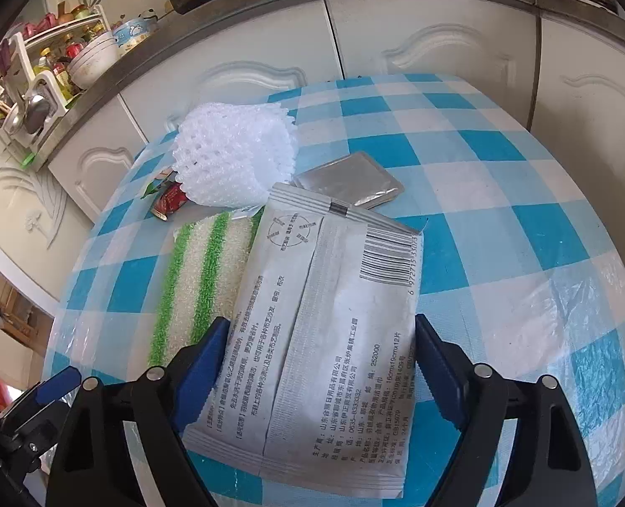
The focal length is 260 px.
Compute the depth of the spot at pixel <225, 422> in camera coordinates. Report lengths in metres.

0.083

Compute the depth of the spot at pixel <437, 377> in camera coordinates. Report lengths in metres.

0.077

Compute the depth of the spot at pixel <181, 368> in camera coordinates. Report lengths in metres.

0.073

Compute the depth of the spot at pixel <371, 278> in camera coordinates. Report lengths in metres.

0.116

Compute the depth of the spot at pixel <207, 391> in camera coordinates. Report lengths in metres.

0.082

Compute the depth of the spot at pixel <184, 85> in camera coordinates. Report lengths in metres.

0.349

